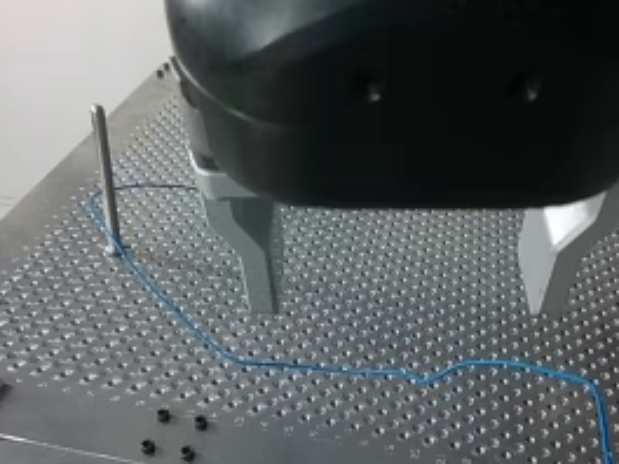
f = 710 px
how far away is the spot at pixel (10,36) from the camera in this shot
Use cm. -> About 169.0 centimetres from the camera.
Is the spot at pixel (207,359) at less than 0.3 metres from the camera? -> No
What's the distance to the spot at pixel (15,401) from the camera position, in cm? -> 56.4 centimetres, roughly.
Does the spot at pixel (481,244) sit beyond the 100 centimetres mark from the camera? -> No
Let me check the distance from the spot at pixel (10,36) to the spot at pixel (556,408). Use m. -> Straight line: 1.535 metres.
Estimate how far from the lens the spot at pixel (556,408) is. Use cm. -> Roughly 58.4 centimetres from the viewpoint.
